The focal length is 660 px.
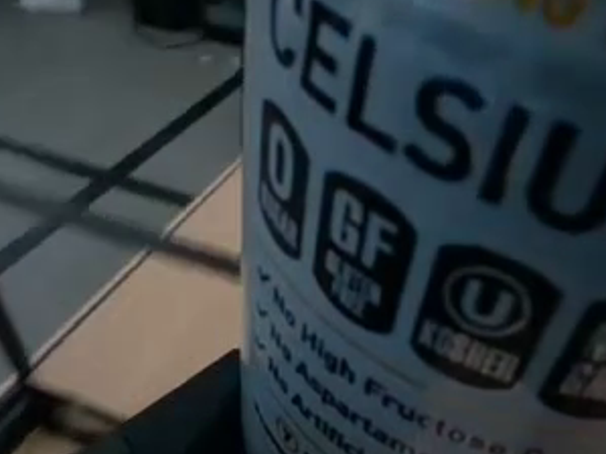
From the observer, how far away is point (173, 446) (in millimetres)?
71

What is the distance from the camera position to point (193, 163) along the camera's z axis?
86.28 inches

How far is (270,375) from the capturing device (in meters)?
0.069

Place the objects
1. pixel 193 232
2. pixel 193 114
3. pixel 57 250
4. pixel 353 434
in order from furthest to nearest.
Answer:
pixel 193 114 → pixel 57 250 → pixel 193 232 → pixel 353 434

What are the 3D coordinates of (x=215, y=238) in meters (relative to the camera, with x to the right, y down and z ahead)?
(-0.059, 0.008, 0.464)

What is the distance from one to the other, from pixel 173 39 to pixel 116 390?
9.250 feet

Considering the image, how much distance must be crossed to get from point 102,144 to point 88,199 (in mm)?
316

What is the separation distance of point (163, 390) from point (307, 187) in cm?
33.1

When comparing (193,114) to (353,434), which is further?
(193,114)

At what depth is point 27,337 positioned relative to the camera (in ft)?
5.222

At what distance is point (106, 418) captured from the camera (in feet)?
1.187

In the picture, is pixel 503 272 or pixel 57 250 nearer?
pixel 503 272

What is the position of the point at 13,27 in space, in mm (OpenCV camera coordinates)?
(-1238, -855, 3064)

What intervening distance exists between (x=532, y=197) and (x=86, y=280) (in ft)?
5.893

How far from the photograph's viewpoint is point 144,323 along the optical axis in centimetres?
40.1

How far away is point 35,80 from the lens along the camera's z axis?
8.742 ft

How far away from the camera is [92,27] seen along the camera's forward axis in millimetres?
3087

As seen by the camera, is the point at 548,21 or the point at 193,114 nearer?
the point at 548,21

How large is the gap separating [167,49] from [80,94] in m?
0.494

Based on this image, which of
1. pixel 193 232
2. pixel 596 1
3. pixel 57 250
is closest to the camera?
pixel 596 1

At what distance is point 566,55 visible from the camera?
0.122 ft

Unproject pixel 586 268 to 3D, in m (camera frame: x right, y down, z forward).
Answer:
(0.020, 0.003, 0.044)

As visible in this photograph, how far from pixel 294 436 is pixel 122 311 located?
1.170ft
